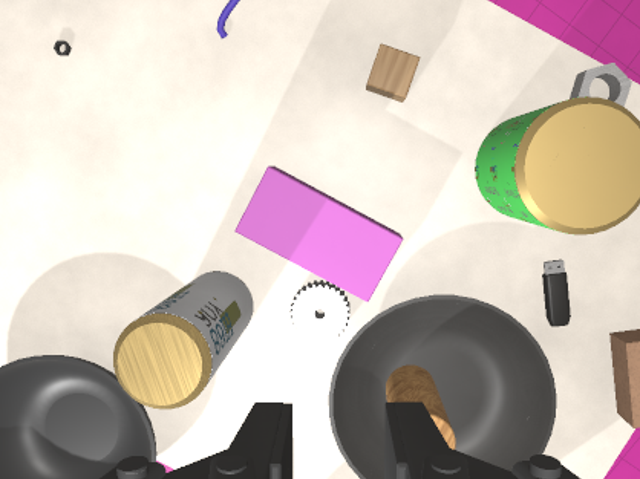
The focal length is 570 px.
What's the z-distance of the block near 319,233 from the camera?
(A) 8.4 centimeters
(B) 3.9 centimeters
(C) 38.6 centimeters
(D) 18.0 centimeters
Answer: (C)
What's the z-distance of the can near 182,340 from the camera?
(A) 134.4 centimeters
(B) 81.2 centimeters
(C) 29.7 centimeters
(D) 49.1 centimeters
Answer: (C)
What's the z-distance of the plug near 556,293 from the camera?
(A) 20.9 centimeters
(B) 10.8 centimeters
(C) 40.6 centimeters
(D) 5.5 centimeters
Answer: (C)
What's the z-distance of the spot at 253,205 from the camera?
(A) 122.4 centimeters
(B) 21.7 centimeters
(C) 38.6 centimeters
(D) 68.7 centimeters
Answer: (C)
What's the z-distance of the gear near 316,320 from the camera?
(A) 25.1 centimeters
(B) 67.2 centimeters
(C) 110.0 centimeters
(D) 41.1 centimeters
Answer: (D)
What's the z-distance of the cube near 392,72 from the camera?
(A) 37.6 centimeters
(B) 5.8 centimeters
(C) 10.8 centimeters
(D) 20.1 centimeters
Answer: (A)
